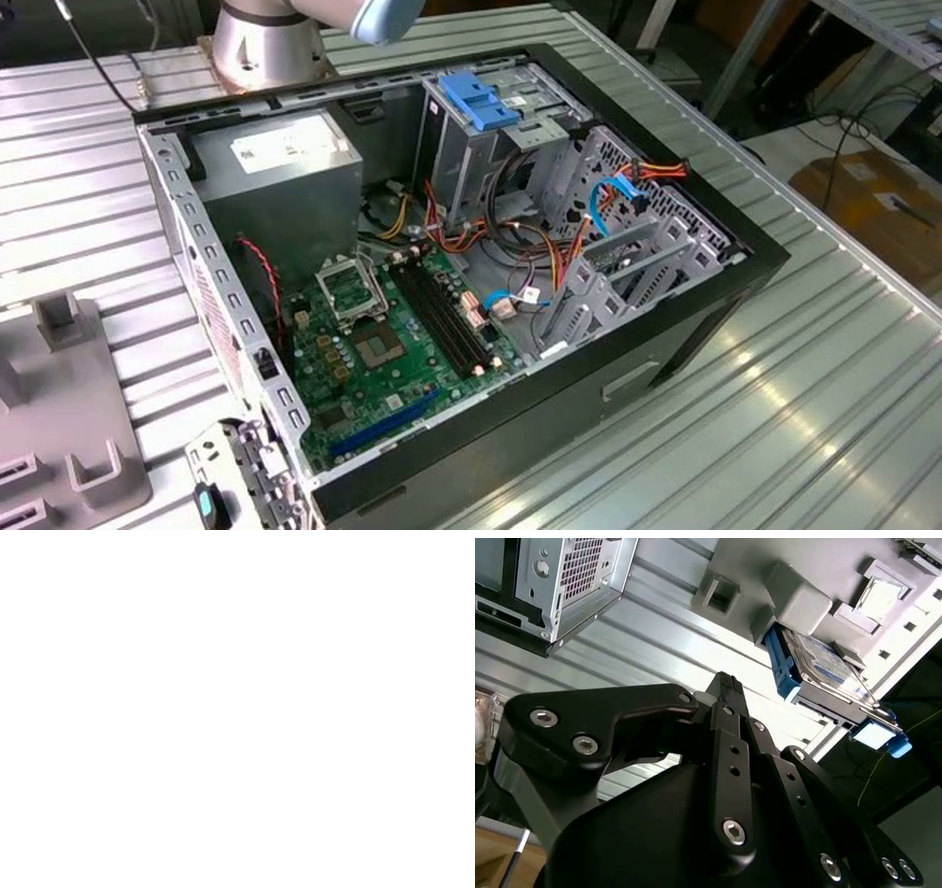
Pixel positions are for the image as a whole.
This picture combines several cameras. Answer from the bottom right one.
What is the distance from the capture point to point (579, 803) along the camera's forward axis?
0.070 metres

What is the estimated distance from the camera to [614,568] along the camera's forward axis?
0.304 metres

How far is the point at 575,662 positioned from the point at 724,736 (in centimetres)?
34.9

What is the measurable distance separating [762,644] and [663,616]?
0.406 feet

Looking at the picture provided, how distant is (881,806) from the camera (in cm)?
169.1

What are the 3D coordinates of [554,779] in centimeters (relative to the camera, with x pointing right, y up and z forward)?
(-3.7, -1.7, 7.0)

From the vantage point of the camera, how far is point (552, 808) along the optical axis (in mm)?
65

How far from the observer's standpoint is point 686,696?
122mm

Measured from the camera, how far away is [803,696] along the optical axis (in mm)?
218

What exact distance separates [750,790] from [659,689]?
54 millimetres

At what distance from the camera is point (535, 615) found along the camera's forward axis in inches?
7.06

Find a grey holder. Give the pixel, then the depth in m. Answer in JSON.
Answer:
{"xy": [796, 599], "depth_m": 0.189}

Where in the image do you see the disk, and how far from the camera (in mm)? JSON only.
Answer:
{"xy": [826, 664], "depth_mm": 268}

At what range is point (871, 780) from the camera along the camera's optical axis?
157.9cm

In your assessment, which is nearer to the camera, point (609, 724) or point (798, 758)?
point (609, 724)

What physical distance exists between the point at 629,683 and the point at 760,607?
0.200 m

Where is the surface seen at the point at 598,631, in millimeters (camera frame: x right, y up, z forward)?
(-137, 101, 361)

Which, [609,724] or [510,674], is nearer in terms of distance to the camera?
[609,724]

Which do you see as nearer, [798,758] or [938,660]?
[798,758]
